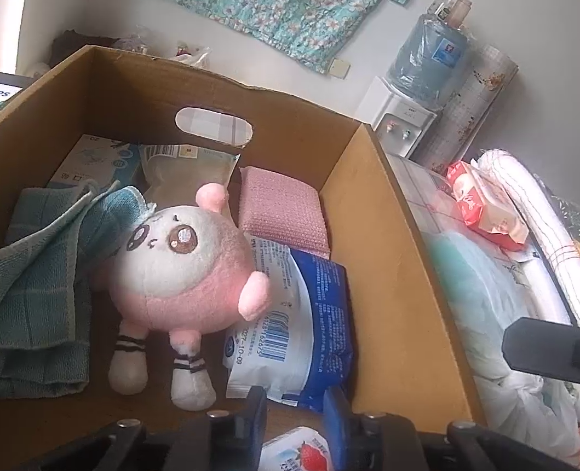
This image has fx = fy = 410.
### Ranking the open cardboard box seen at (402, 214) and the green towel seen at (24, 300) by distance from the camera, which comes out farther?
the open cardboard box

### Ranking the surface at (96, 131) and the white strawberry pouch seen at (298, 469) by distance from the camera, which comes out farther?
the surface at (96, 131)

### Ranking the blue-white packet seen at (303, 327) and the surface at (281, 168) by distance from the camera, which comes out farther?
the surface at (281, 168)

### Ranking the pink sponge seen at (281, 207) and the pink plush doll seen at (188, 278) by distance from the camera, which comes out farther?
the pink sponge

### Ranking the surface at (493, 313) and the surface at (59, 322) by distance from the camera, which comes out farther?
the surface at (493, 313)

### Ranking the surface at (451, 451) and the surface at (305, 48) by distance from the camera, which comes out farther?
the surface at (305, 48)

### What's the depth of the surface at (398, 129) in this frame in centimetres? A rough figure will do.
182cm

